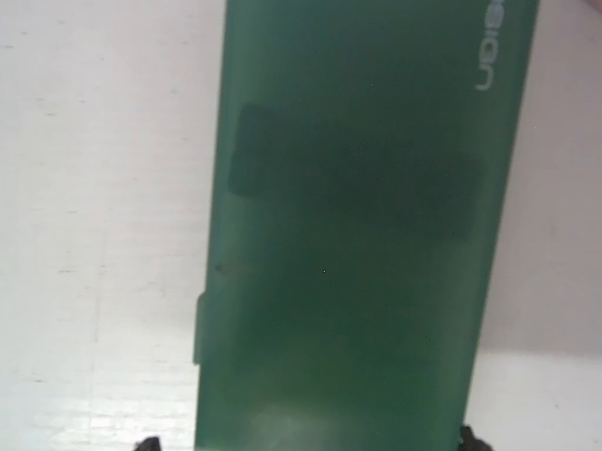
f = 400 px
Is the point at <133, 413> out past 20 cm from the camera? Nope.
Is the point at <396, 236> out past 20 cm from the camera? Nope.
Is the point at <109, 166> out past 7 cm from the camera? Yep.
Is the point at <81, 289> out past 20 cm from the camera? Nope.
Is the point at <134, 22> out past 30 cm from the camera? Nope.
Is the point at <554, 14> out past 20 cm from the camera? Nope.
